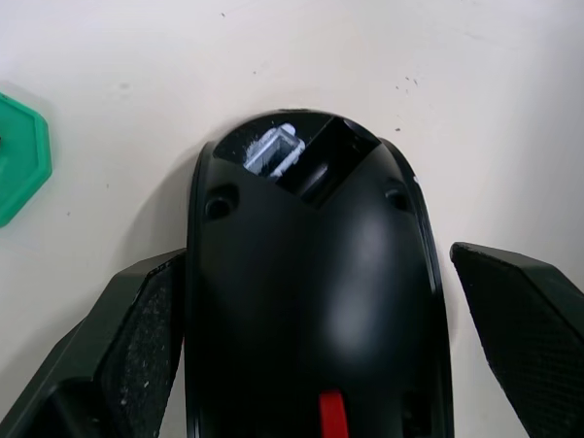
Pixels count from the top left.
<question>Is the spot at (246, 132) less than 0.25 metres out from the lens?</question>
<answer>Yes.</answer>
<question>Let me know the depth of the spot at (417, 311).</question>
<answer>0.08 metres.</answer>
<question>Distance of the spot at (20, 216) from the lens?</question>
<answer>0.11 metres.</answer>
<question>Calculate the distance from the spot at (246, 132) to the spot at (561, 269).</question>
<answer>0.10 metres.</answer>
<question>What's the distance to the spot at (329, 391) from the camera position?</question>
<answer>0.07 metres.</answer>
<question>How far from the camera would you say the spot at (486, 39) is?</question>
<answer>0.15 metres.</answer>
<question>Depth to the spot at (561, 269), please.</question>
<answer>0.11 metres.</answer>
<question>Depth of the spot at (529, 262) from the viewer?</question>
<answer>0.08 metres.</answer>
